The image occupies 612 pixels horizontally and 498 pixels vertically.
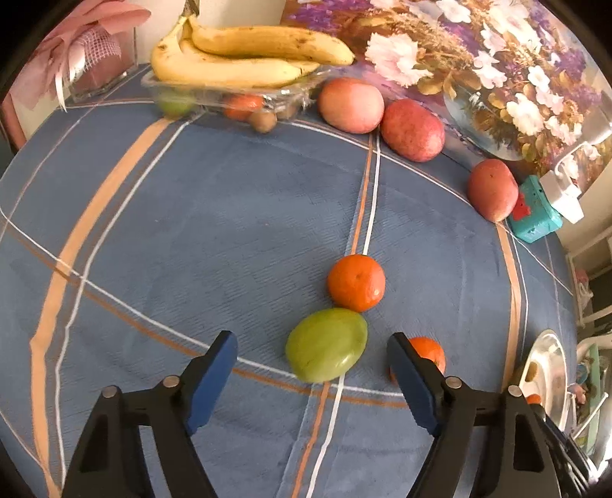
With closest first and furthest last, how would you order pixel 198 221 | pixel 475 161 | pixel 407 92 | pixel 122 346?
pixel 122 346 → pixel 198 221 → pixel 407 92 → pixel 475 161

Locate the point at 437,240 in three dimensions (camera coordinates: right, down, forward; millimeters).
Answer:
(119, -27, 196)

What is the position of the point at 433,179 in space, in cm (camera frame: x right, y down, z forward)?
(14.4, -10.4, 23.3)

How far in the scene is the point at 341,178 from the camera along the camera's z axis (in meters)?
0.195

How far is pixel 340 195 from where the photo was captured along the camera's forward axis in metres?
0.187

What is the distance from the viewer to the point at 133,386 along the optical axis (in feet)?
0.339

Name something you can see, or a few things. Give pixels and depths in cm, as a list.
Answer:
- orange (356, 282): 13.5 cm
- green fruit (327, 344): 11.3 cm

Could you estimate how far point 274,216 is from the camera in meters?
0.167

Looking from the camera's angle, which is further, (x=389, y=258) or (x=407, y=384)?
(x=389, y=258)

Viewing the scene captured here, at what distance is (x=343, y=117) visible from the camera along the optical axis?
0.205 metres

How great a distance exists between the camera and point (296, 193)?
0.585 ft

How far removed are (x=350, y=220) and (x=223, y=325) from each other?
120 mm

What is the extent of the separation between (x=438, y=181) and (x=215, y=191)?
9.45 inches

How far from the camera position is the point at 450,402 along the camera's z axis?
0.060 m

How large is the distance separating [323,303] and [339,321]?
1.32 inches

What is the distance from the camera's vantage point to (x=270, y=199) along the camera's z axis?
17.1 centimetres

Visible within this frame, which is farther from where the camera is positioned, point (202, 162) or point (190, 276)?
point (202, 162)

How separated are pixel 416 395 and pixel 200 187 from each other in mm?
190
